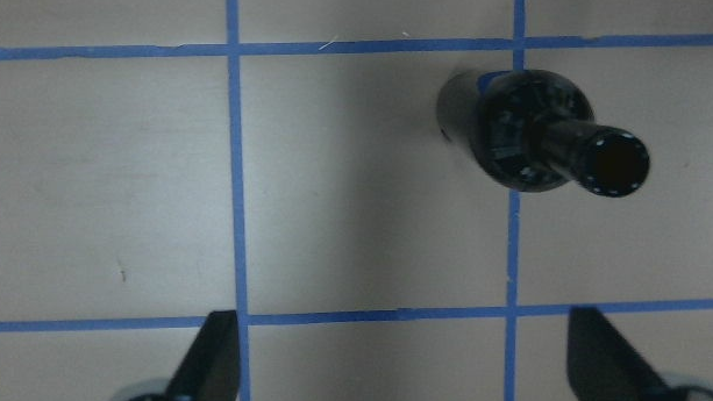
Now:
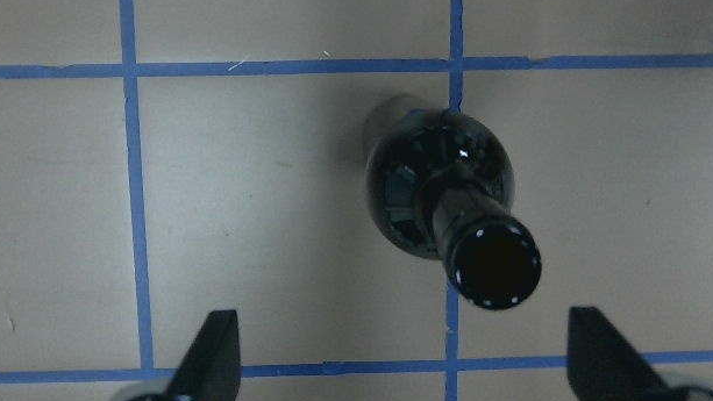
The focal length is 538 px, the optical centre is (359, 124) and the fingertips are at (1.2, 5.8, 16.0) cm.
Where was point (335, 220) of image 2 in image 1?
[409, 181]
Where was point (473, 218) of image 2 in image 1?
[592, 134]
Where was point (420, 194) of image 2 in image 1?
[527, 133]
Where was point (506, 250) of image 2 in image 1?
[625, 154]
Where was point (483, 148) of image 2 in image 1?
[571, 97]
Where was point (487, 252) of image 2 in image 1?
[610, 156]
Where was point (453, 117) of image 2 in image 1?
[540, 74]
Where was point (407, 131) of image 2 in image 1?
[501, 89]
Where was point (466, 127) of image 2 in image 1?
[555, 80]
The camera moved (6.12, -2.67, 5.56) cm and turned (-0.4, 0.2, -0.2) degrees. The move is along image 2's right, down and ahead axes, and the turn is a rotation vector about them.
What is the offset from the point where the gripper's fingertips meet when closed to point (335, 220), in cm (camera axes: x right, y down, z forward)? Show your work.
Match in image 1: (409, 181)
Lens distortion: small
With the camera's turn undone = (409, 181) rotated by (0.4, -0.2, 0.2) degrees = (407, 177)
Parallax in x = 407 − 335 = 72 px
Pixels from centre = 407 − 359 = 48 px
Depth = (focal length × move right − pixels from centre × move ahead) / parallax = (538 × 6.12 − 48 × 5.56) / 72 = (3292.56 − 266.88) / 72 = 3025.68 / 72 = 42.0 cm
Right of the camera = (x − centre x) × depth / focal length = (335 − 359) × 42.0 / 538 = -1.9 cm
Down from the camera = (y − centre y) × depth / focal length = (220 − 124) × 42.0 / 538 = 7.5 cm
Offset = (right, down, depth) − fingertips = (-1.9, 7.5, 42.0) − (1.2, 5.8, 16.0) = (-3.1, 1.7, 26.0) cm
Between the fingers? no
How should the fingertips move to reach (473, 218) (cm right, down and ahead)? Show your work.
Match in image 1: (592, 134)
Lens distortion: small
With the camera's turn undone = (592, 134) rotated by (0.4, -0.2, 0.2) degrees = (590, 131)
Parallax in x = 590 − 473 = 117 px
Pixels from centre = 590 − 359 = 231 px
Depth = (focal length × move right − pixels from centre × move ahead) / parallax = (538 × 6.12 − 231 × 5.56) / 117 = (3292.56 − 1284.36) / 117 = 2008.2 / 117 = 17.2 cm
Right of the camera = (x − centre x) × depth / focal length = (473 − 359) × 17.2 / 538 = 3.6 cm
Down from the camera = (y − centre y) × depth / focal length = (218 − 124) × 17.2 / 538 = 3.0 cm
Offset = (right, down, depth) − fingertips = (3.6, 3.0, 17.2) − (1.2, 5.8, 16.0) = (2.4, -2.8, 1.2) cm
Between the fingers? no
